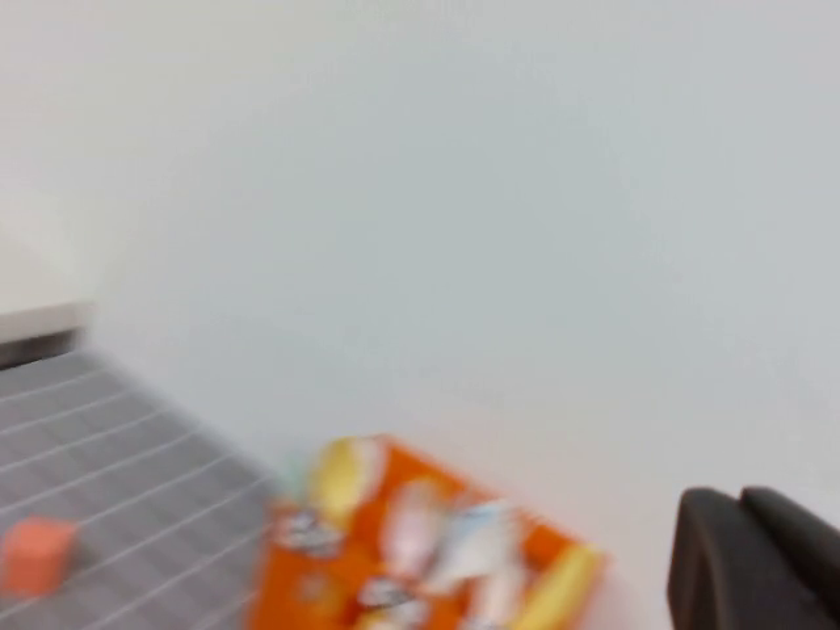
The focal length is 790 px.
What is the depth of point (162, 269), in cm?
84.5
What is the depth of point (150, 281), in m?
0.858
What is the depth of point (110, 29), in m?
0.826
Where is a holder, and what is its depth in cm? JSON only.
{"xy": [303, 592], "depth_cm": 54.6}
